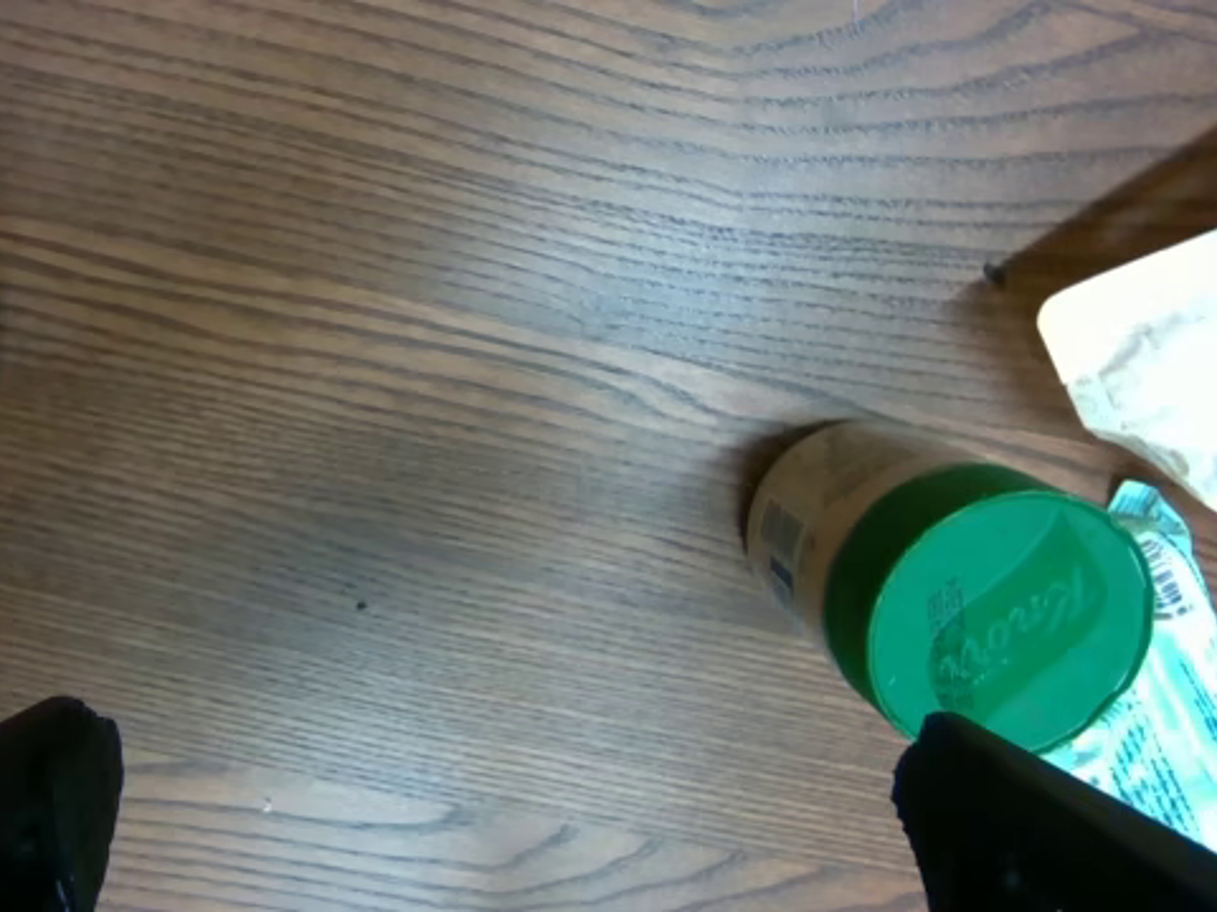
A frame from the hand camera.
Prompt: need width of the jar at x=964, y=581
Answer in a sentence.
Response: The span of the jar at x=964, y=581 from edge to edge is 6.2 cm.

Prompt: How far are the pale green packet at x=1167, y=751 and the jar at x=964, y=581 from each other? Answer in a sentence.
Response: From the pale green packet at x=1167, y=751 to the jar at x=964, y=581 it is 14.1 cm.

Prompt: Checking: how far is the pale green packet at x=1167, y=751 from my camera right now? Answer in a sentence.
Response: The range from the camera to the pale green packet at x=1167, y=751 is 25.1 cm.

Prompt: Could you estimate how far the jar at x=964, y=581 is from the camera? Answer in a sentence.
Response: The jar at x=964, y=581 has a depth from the camera of 17.9 cm.

